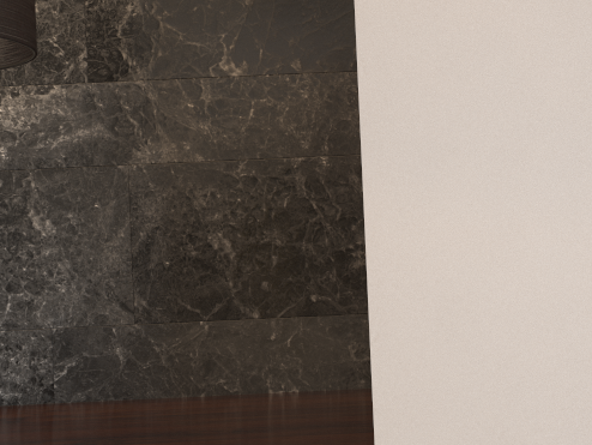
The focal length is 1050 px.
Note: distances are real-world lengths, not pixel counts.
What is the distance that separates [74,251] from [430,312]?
113cm

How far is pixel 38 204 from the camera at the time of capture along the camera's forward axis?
6.23ft

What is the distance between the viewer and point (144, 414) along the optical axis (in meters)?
1.74

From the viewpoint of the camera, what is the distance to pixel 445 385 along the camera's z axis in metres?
0.89

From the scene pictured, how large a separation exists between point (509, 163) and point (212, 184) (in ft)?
3.42

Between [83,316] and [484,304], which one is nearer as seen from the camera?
[484,304]

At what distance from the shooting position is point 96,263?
1891 mm

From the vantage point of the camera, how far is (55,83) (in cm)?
189

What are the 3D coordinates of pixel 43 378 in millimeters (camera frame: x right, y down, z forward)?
(-437, 271, 1903)

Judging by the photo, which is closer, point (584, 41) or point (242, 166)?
point (584, 41)

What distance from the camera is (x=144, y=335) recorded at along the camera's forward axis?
1887 mm

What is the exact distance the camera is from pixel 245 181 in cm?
187

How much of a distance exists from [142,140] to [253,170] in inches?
8.0

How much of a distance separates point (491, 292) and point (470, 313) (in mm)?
26

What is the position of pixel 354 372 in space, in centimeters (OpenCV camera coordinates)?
(10, 26, 186)

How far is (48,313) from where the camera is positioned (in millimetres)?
1900

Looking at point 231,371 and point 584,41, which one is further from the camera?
point 231,371

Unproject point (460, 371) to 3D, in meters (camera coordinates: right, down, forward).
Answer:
(0.14, 0.13, 0.89)

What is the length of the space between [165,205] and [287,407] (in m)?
0.42

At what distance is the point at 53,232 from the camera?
1.90m

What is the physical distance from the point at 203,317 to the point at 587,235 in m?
1.09
